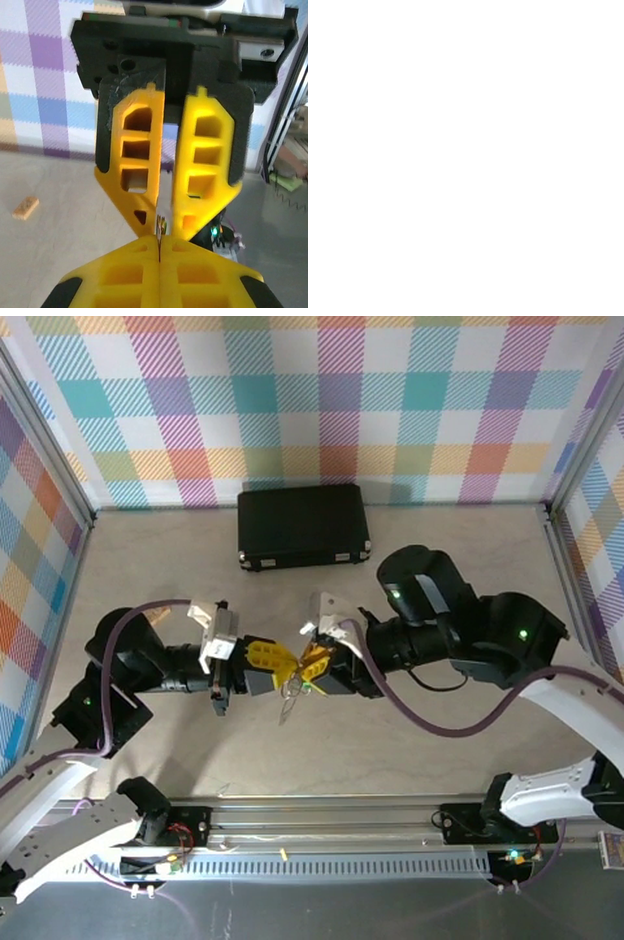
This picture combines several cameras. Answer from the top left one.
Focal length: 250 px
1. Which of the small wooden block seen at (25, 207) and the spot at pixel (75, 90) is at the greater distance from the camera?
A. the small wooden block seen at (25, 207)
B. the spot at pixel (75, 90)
B
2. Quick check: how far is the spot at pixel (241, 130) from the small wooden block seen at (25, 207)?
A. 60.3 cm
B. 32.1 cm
A
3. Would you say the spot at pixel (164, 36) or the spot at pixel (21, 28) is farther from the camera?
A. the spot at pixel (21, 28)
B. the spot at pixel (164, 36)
A
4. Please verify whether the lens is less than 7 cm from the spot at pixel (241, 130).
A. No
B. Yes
A
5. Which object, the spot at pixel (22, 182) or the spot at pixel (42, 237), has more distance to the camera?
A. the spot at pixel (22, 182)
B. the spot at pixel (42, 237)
A
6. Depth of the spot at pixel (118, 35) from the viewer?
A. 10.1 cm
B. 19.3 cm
A
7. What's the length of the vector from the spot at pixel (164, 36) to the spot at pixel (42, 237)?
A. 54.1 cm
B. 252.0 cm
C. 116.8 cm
A
